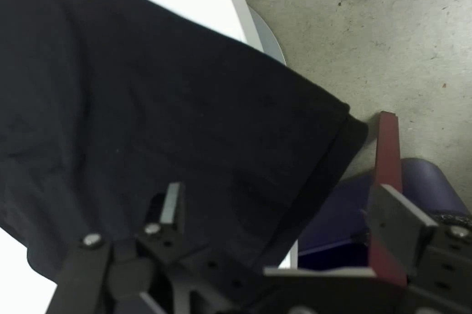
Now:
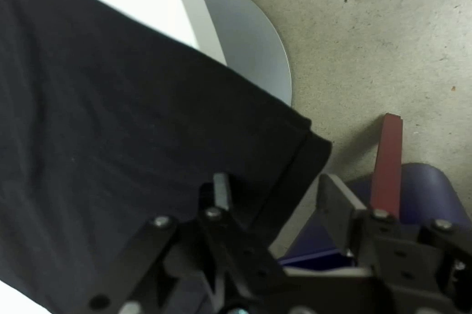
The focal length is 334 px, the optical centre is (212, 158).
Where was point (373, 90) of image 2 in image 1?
[368, 89]
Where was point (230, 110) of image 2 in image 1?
[277, 97]
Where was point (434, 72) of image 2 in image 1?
[426, 71]
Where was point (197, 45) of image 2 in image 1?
[244, 39]
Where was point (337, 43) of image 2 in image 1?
[333, 45]
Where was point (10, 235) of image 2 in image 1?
[48, 229]
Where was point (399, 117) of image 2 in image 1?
[394, 114]
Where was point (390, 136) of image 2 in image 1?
[387, 132]
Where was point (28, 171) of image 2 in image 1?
[72, 164]
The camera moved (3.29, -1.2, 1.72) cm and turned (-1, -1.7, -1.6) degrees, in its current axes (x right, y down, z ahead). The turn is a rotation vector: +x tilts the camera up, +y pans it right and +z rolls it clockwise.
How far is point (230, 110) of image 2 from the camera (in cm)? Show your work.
Same point in image 1: (277, 97)
Lens distortion: small
Without the rotation = (277, 97) rotated by (1, 1.7, 1.6) degrees = (289, 93)
Disparity in x = 289 - 230 = 59 px
Pixels from centre = 289 - 212 = 77 px
Depth = (focal length * move right - pixels from centre * move ahead) / disparity = (334 * 3.29 - 77 * 1.72) / 59 = (1098.86 - 132.44) / 59 = 966.42 / 59 = 16.4 cm
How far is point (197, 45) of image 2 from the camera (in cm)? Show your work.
Same point in image 1: (244, 39)
Lens distortion: small
Without the rotation = (244, 39) rotated by (1, 1.7, 1.6) degrees = (258, 33)
Disparity in x = 258 - 197 = 61 px
Pixels from centre = 258 - 212 = 46 px
Depth = (focal length * move right - pixels from centre * move ahead) / disparity = (334 * 3.29 - 46 * 1.72) / 61 = (1098.86 - 79.12) / 61 = 1019.74 / 61 = 16.7 cm
